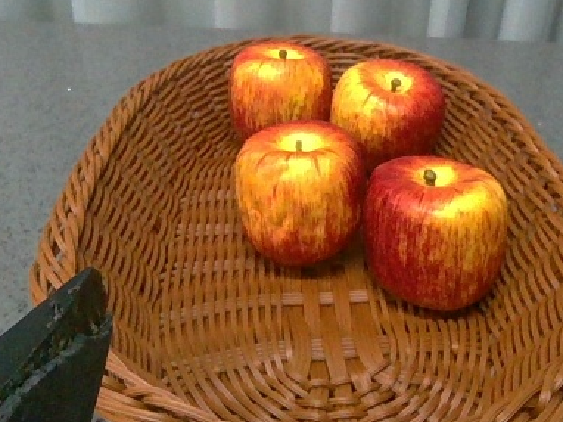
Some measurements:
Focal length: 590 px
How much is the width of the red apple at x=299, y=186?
6.2 cm
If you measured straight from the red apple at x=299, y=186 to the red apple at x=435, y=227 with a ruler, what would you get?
6.3 cm
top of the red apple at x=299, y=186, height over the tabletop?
7.4 cm
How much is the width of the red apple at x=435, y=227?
6.3 cm
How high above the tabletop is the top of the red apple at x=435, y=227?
7.2 cm
